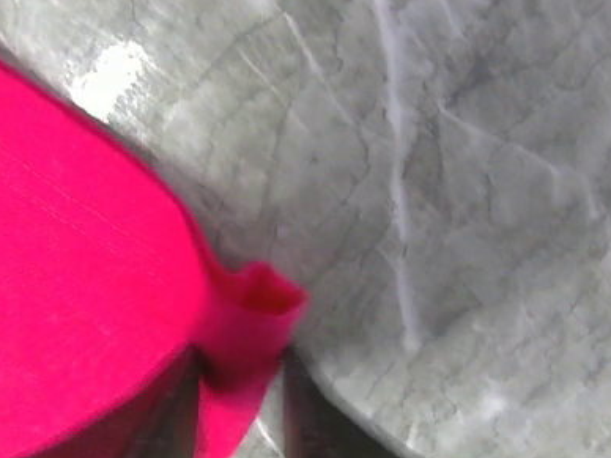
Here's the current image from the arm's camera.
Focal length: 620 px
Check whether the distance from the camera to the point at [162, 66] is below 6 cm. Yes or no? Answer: No.
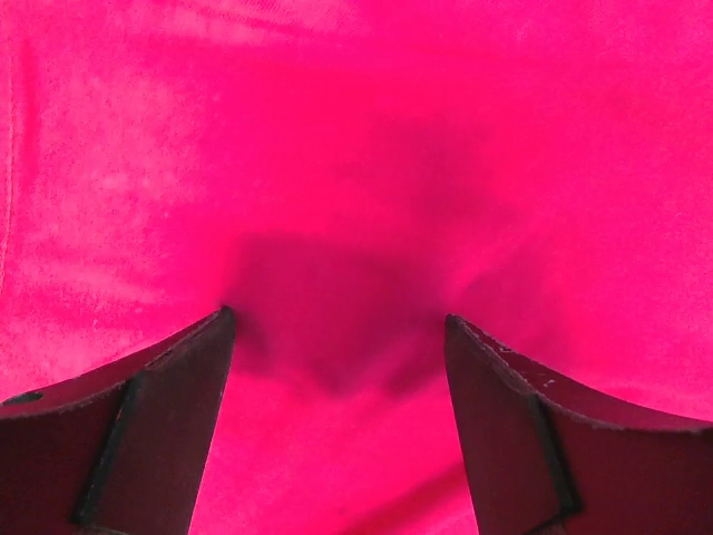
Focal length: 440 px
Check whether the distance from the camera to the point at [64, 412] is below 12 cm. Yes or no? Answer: Yes.
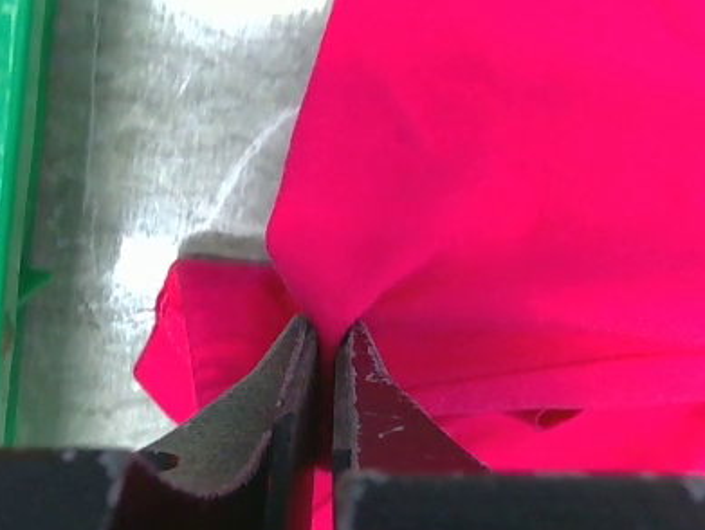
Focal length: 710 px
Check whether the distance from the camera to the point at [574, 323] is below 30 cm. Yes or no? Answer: Yes.
